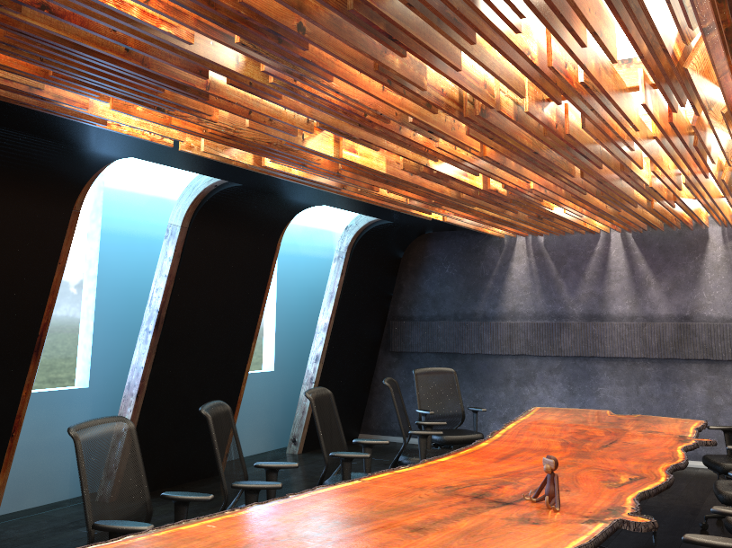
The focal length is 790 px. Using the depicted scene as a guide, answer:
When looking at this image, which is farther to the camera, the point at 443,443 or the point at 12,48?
the point at 443,443

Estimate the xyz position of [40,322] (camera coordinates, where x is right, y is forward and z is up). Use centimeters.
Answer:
(-270, 671, -39)

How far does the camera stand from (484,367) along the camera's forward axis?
1150 centimetres

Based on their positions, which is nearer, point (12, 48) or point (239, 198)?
point (12, 48)

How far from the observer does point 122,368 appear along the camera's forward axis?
8817 mm

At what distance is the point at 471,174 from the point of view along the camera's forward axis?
6.87 metres

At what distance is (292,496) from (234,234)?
179 inches

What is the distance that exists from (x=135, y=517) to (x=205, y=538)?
0.92 m

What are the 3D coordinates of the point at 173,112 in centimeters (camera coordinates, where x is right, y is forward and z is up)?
(-113, 453, 94)

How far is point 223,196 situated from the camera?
796 cm

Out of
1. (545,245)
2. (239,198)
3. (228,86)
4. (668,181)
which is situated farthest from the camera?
(545,245)

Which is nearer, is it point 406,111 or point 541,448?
point 406,111

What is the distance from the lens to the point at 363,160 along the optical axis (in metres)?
6.01

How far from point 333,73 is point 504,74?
85 cm

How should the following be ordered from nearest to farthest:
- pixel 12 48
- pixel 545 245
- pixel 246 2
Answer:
pixel 246 2 < pixel 12 48 < pixel 545 245

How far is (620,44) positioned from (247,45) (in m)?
2.88

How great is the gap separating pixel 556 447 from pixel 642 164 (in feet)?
7.42

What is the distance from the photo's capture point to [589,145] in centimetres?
541

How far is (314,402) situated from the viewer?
20.3ft

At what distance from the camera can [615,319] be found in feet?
35.0

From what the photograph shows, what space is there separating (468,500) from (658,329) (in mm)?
6841

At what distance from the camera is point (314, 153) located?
565 cm

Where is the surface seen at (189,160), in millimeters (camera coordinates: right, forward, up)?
(-1463, 6470, 937)
